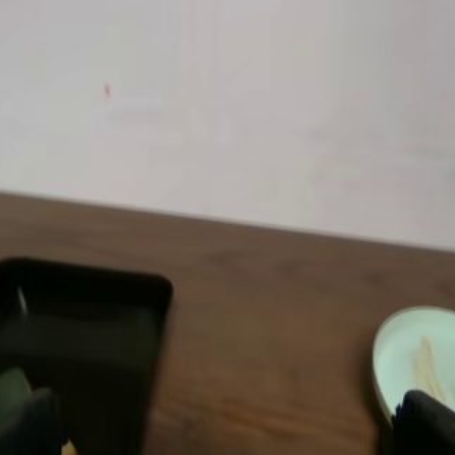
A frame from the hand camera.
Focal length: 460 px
In a list sorted by decreasing x-coordinate, would an object exactly at the image centre come after or before the tray at pixel (55, 319)? Answer: before
Is the strip of image to the left of the tray at pixel (55, 319) narrower than the strip to its right? Answer: yes
